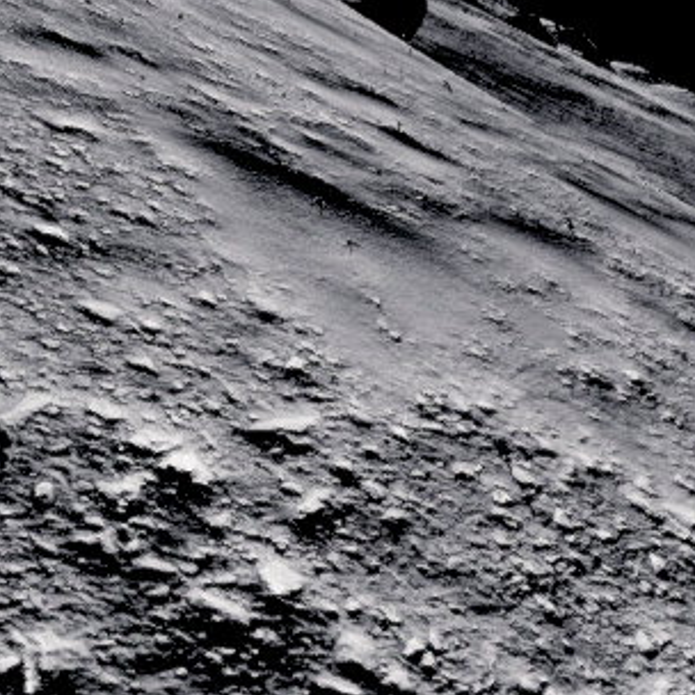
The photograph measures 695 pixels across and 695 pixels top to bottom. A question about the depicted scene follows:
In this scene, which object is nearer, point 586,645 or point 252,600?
point 252,600

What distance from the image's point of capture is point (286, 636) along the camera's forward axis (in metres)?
1.29

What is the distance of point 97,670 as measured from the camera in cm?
111

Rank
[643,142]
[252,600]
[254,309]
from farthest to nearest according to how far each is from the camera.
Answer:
[643,142] > [254,309] > [252,600]

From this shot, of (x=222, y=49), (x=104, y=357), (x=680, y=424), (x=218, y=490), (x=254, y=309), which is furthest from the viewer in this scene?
(x=222, y=49)

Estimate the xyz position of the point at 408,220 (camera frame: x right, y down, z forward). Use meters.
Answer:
(0.29, -0.61, 3.39)

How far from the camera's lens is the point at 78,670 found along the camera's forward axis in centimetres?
110

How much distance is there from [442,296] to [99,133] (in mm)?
1440

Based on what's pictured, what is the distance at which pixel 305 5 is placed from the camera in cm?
886

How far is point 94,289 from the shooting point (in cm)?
188

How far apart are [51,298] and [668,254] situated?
16.1 feet

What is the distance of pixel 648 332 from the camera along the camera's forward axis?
356 cm

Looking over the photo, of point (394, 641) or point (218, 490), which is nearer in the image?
point (394, 641)

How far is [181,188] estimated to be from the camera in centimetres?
261

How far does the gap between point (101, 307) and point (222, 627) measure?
896mm

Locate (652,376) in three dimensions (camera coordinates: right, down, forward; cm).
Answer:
(128, 10, 307)

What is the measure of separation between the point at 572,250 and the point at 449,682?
3.37 metres

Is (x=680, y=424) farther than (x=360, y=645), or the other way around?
(x=680, y=424)

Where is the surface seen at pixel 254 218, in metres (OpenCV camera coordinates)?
(-0.34, -0.49, 2.67)

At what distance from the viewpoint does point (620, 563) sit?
1875 mm

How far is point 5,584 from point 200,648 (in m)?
0.31

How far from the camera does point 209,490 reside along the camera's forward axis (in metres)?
1.49

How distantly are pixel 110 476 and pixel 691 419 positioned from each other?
89.8 inches
